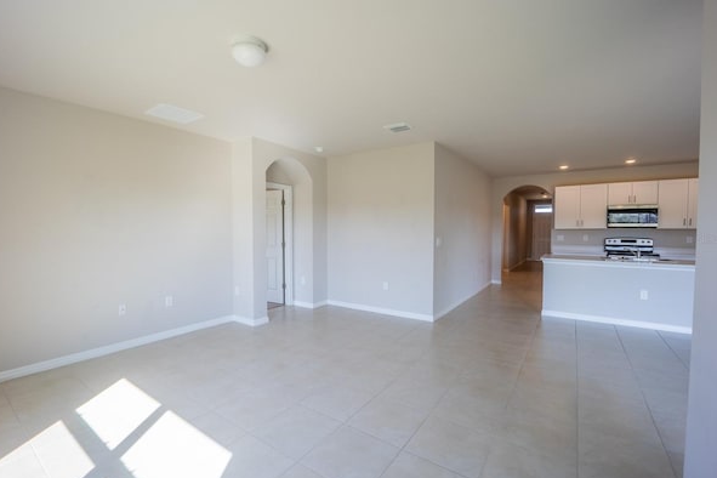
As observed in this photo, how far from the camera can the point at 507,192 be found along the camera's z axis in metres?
7.93

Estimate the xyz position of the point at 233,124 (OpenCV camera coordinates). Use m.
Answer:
(-1.51, -1.38, 3.84)

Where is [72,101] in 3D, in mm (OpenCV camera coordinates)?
(-2835, -1361, 3114)

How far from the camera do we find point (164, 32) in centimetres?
202

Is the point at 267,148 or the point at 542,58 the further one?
the point at 267,148

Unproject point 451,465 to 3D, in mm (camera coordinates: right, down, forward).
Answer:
(539, 1311, 1869)

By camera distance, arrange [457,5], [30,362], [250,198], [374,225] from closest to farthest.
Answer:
[457,5] < [30,362] < [250,198] < [374,225]

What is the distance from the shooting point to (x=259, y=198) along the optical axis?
448cm

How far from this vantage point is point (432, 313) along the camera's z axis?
15.7 feet

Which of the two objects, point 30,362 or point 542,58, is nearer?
point 542,58

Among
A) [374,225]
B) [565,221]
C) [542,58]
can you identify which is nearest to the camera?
[542,58]

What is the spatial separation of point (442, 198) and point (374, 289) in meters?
1.83

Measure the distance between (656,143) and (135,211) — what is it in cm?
718

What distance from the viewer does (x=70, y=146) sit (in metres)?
3.17

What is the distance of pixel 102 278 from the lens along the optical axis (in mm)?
3413

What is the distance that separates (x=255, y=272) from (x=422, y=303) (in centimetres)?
250

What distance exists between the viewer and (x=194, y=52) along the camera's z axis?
2.27 m

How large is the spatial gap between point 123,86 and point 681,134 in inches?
258

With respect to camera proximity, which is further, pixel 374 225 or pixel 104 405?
pixel 374 225

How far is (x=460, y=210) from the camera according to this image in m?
5.88

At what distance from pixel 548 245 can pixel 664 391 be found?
11.5 meters

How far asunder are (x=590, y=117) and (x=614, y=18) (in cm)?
205

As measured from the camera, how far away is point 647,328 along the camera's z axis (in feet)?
14.6
